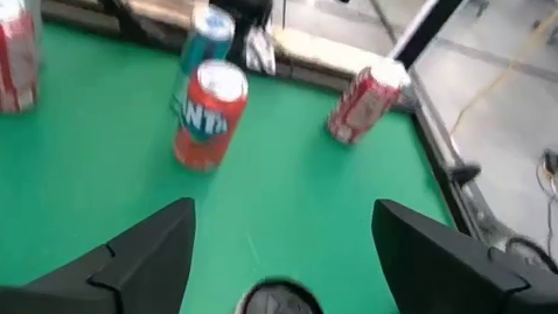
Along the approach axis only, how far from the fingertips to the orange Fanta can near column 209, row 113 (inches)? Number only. 11.1
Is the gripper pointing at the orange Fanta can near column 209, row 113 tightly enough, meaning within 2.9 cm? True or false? False
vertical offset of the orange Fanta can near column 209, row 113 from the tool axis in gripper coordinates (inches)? down: 1.8
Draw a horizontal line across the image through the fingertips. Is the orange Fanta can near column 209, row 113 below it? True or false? False
